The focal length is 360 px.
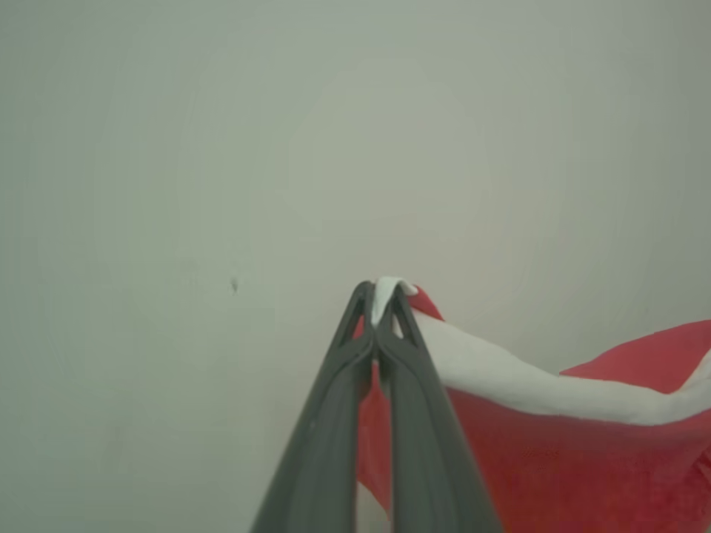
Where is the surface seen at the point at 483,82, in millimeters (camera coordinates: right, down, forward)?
(145, -209, 409)

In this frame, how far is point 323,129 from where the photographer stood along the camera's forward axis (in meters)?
0.31

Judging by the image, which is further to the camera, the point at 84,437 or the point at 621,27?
the point at 621,27

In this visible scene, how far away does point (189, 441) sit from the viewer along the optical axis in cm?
29.6

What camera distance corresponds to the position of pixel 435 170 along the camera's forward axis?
0.40 metres

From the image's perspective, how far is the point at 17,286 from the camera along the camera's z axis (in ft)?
0.79

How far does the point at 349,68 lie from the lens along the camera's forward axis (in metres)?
0.31

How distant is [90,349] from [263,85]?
23.7cm

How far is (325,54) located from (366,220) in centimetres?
14.0

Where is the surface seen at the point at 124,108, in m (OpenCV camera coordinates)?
(-0.160, -0.109, 0.254)

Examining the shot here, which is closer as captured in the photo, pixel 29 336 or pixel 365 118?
pixel 29 336

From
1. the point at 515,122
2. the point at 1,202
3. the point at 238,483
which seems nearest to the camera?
the point at 1,202

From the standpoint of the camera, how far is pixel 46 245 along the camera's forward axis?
0.24 metres

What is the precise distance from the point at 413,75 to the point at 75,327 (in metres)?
0.35

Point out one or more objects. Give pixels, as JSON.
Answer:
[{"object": "white band", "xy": [532, 389]}]

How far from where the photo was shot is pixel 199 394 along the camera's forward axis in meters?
0.29

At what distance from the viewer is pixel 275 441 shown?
326 mm

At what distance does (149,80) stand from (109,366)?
8.22 inches
